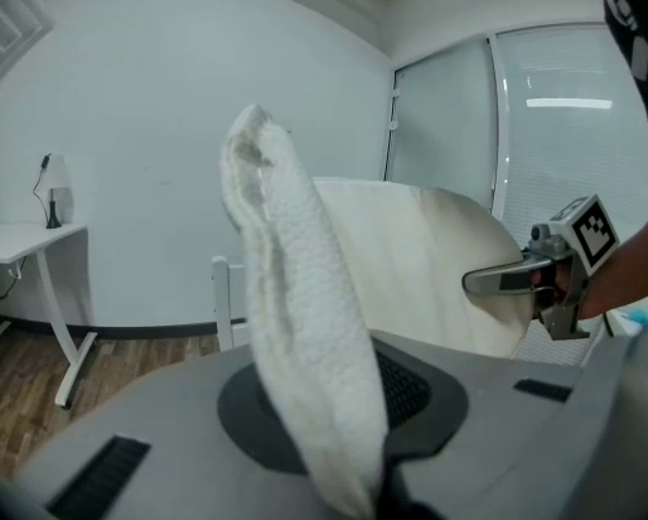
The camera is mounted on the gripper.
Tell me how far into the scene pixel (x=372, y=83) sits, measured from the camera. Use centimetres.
Maybe 124.6cm.
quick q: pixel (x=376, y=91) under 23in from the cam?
no
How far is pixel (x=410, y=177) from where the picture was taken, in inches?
Close to 53.8in.
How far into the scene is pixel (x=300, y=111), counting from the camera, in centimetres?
The depth is 110.3cm.
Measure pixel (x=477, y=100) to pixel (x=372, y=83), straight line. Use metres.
About 0.928m apart.
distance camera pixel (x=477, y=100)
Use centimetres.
77.3cm.
